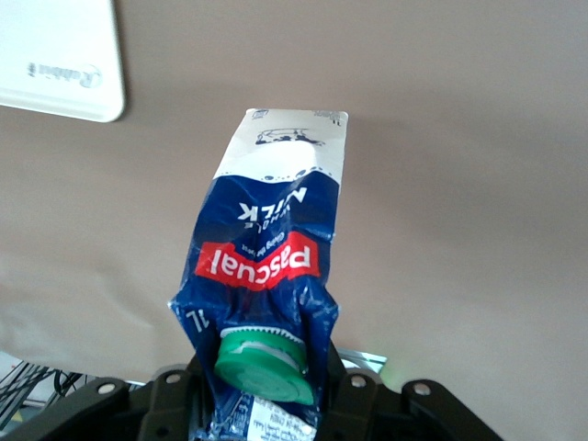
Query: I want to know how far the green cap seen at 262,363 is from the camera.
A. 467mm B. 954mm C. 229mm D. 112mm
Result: D
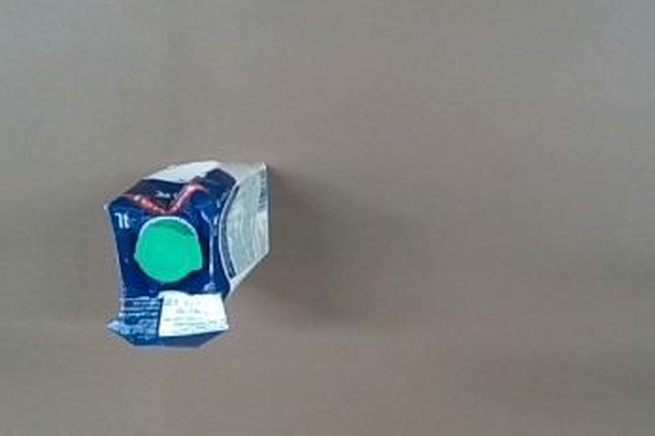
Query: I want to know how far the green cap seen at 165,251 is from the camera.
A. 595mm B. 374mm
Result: B
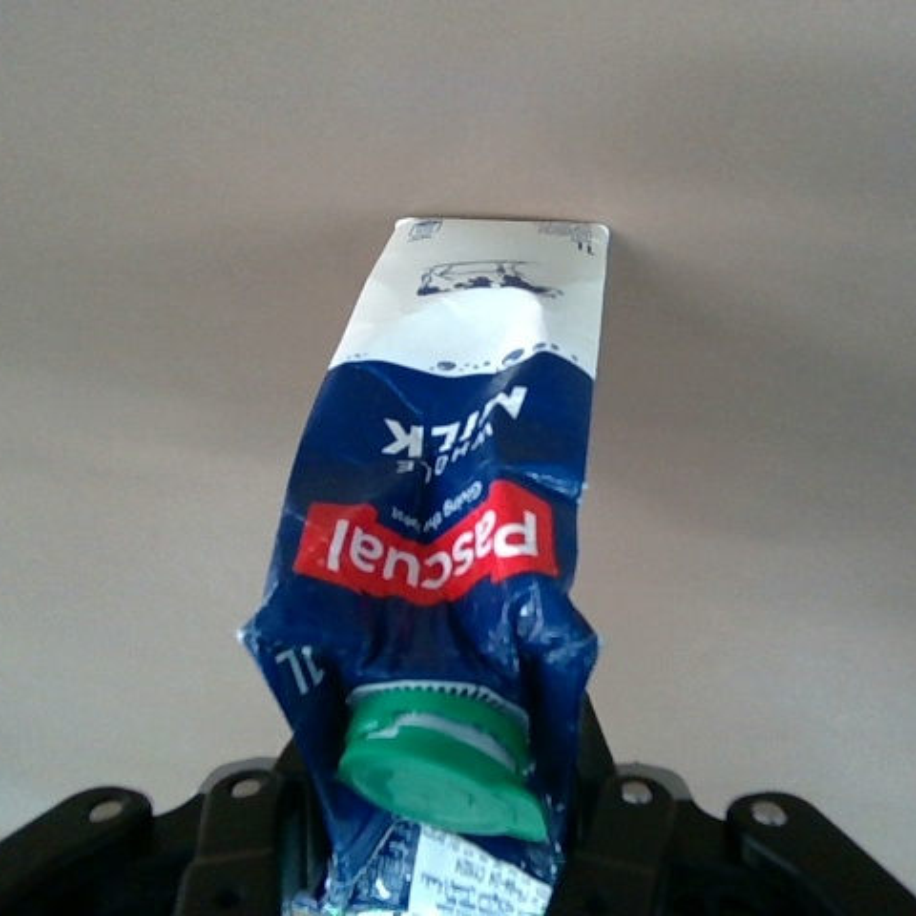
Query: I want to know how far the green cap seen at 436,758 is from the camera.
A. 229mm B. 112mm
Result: B
